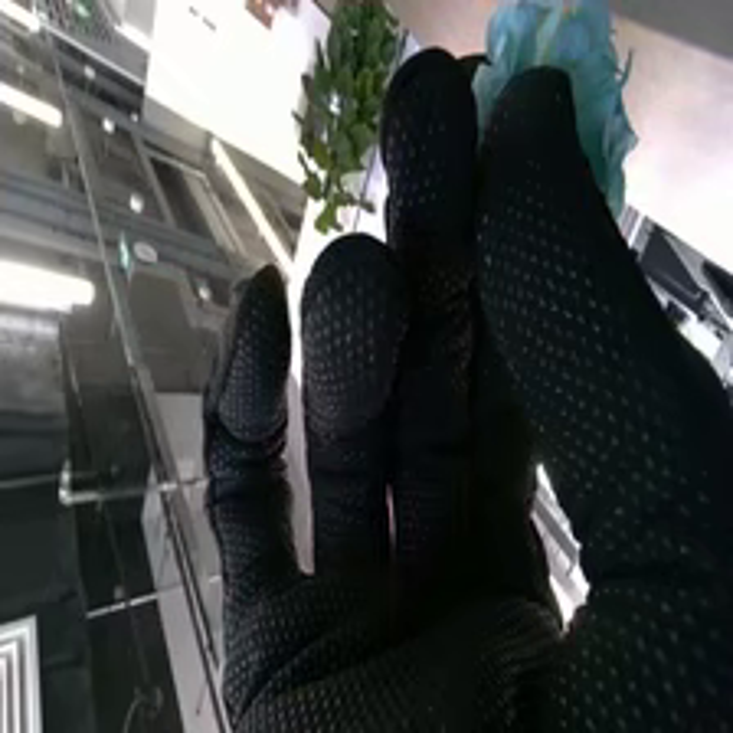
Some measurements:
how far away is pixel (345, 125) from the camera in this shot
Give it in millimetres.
The camera is 2646mm from pixel (345, 125).
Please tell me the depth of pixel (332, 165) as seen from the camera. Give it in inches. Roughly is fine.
Roughly 115in from the viewpoint.
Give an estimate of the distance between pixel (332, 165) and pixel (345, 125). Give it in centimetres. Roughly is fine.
Looks like 31cm.
